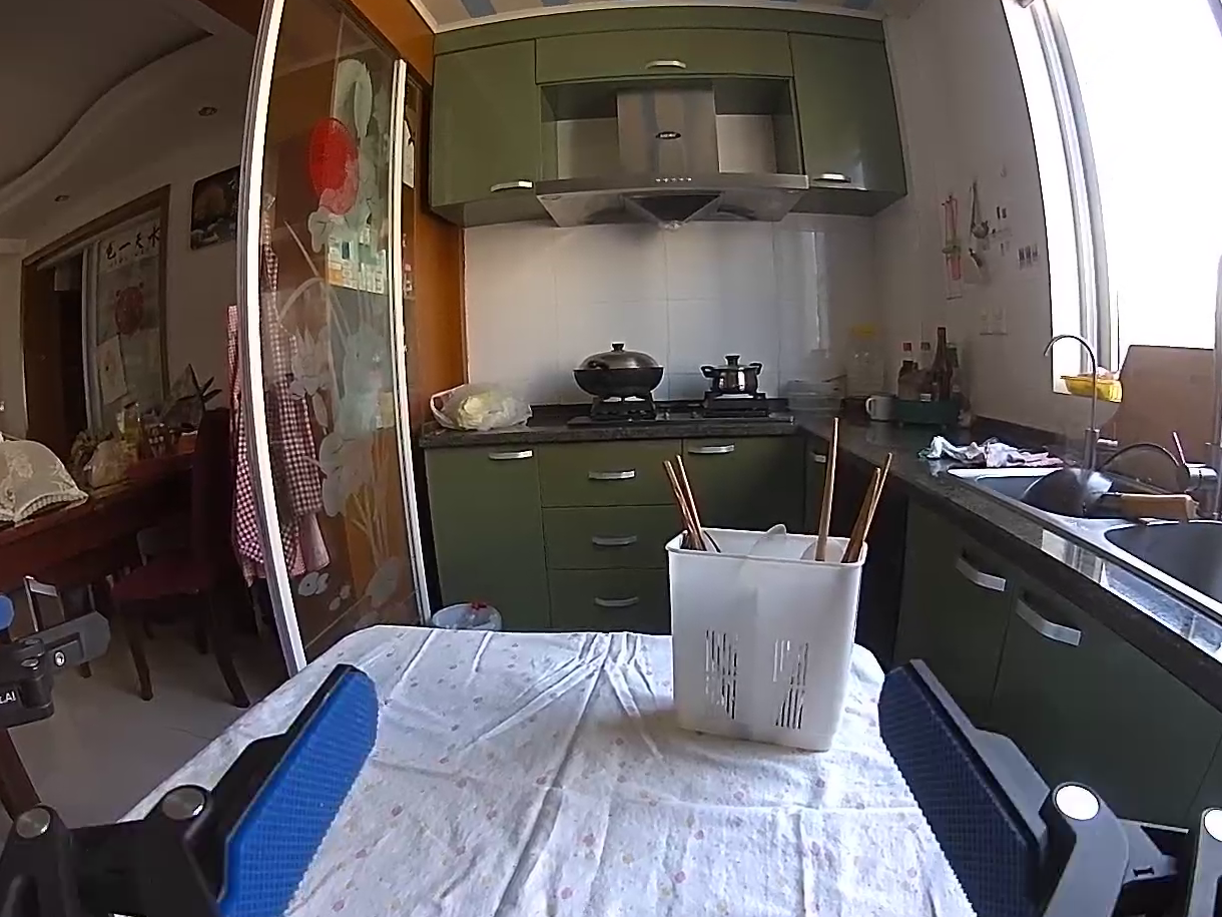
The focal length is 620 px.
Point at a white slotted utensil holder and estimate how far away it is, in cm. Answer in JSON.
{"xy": [763, 638], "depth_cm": 42.5}
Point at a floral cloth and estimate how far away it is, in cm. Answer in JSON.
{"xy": [586, 894], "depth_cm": 30.4}
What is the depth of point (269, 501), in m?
1.162
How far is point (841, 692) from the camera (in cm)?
41.1
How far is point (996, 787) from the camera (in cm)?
7.1
